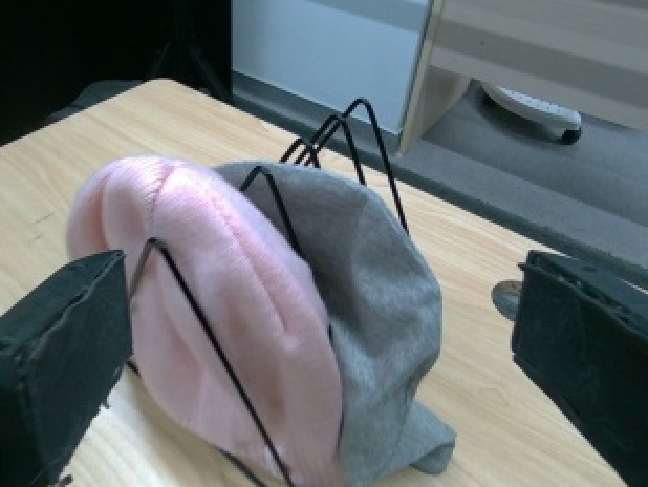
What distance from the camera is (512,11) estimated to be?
1.21 meters

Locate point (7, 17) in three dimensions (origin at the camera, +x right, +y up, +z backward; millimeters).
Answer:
(-921, 658, -1234)

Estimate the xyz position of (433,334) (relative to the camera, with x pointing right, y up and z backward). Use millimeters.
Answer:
(49, -42, -214)

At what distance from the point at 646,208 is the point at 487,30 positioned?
763mm

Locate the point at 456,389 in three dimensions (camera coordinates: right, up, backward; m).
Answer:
(0.094, -0.105, -0.339)

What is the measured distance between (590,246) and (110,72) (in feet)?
5.63

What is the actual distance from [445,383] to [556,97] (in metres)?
1.17

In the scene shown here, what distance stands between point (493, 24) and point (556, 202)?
22.84 inches

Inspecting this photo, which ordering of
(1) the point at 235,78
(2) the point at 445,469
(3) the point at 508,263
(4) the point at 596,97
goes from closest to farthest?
1. (2) the point at 445,469
2. (3) the point at 508,263
3. (4) the point at 596,97
4. (1) the point at 235,78

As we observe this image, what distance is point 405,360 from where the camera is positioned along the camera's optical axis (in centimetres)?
21.7

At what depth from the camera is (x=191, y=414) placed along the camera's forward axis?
0.853 feet

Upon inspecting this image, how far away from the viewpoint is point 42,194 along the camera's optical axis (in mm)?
447

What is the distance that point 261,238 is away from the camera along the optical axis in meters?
0.18

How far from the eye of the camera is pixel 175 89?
0.62 metres

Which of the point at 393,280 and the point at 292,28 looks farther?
the point at 292,28

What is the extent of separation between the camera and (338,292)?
247mm

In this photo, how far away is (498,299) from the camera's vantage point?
0.41 m

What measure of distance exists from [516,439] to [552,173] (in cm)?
146.8

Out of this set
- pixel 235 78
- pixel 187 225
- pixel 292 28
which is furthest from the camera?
pixel 235 78

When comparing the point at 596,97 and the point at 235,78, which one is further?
the point at 235,78

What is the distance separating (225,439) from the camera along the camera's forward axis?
0.25 meters

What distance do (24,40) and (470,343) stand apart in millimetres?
1564

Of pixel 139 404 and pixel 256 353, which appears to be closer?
pixel 256 353
